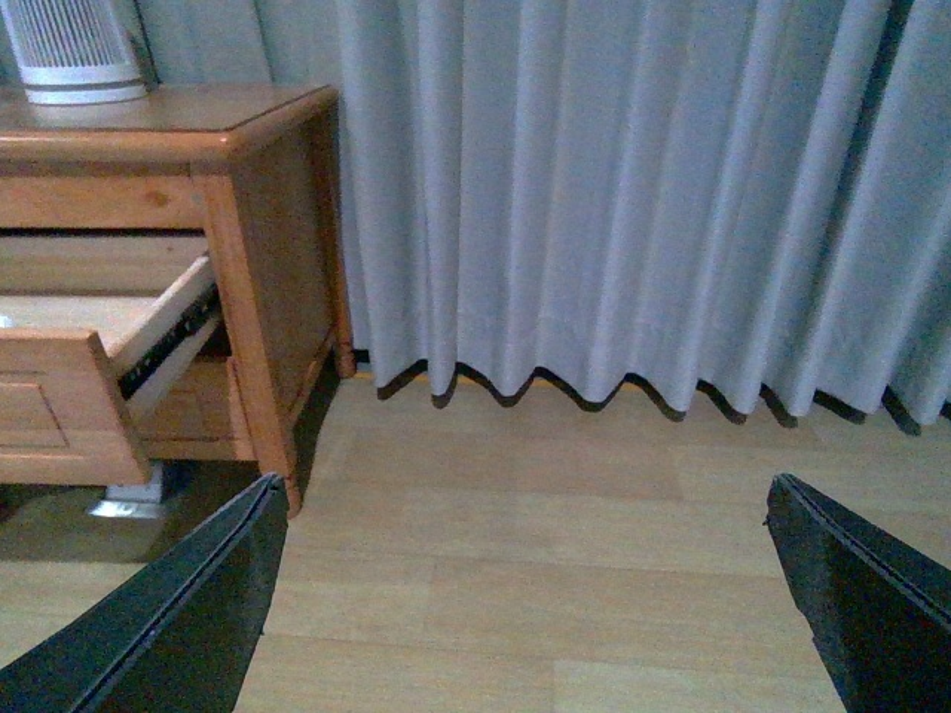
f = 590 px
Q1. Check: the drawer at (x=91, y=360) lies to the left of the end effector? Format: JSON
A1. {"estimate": true}

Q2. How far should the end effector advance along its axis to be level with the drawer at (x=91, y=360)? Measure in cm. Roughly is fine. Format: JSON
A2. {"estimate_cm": 27}

